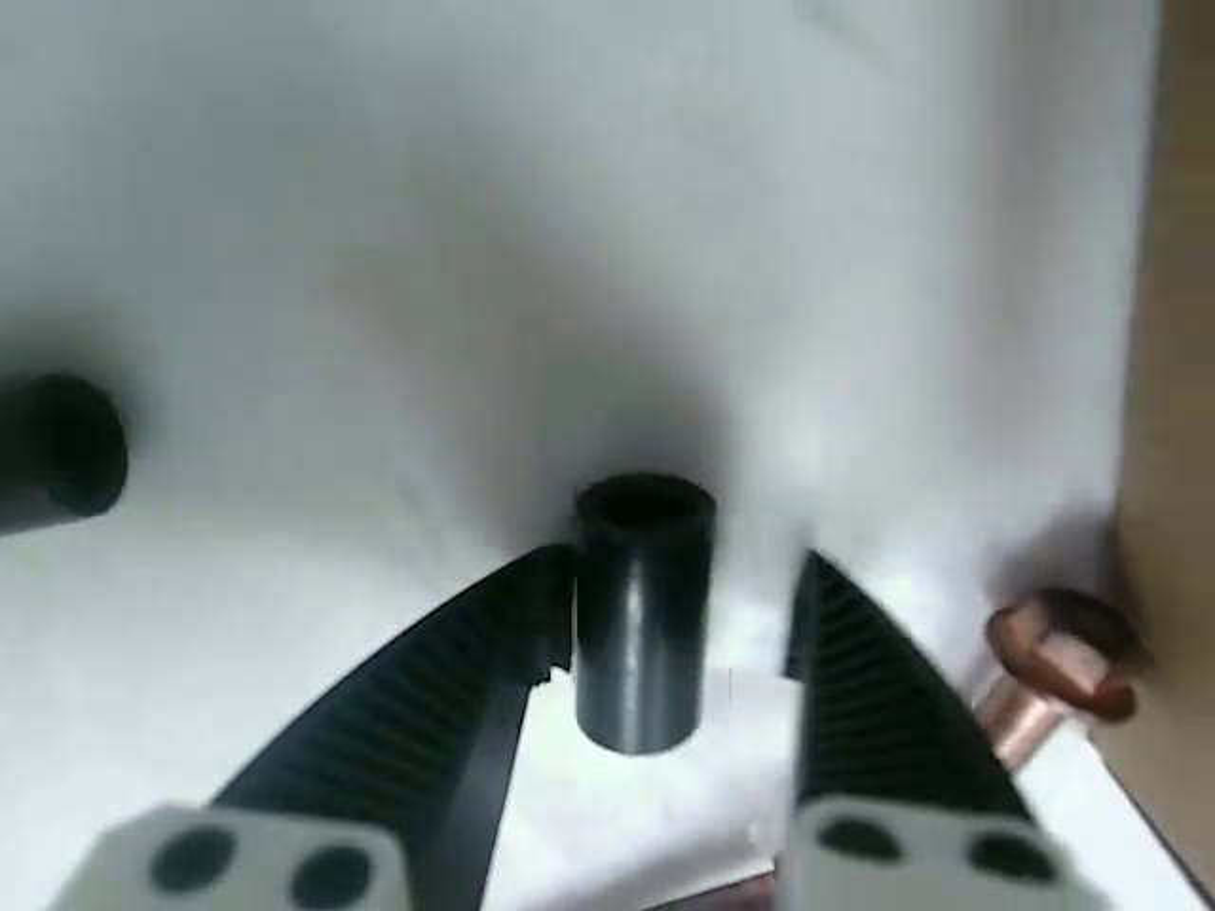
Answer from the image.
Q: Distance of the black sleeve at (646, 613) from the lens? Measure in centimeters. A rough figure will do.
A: around 12 cm
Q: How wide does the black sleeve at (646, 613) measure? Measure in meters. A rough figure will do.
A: around 0.02 m
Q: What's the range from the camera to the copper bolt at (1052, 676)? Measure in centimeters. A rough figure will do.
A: around 13 cm
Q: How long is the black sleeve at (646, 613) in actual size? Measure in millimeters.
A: around 43 mm
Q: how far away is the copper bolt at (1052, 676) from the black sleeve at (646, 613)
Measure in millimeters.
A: around 63 mm
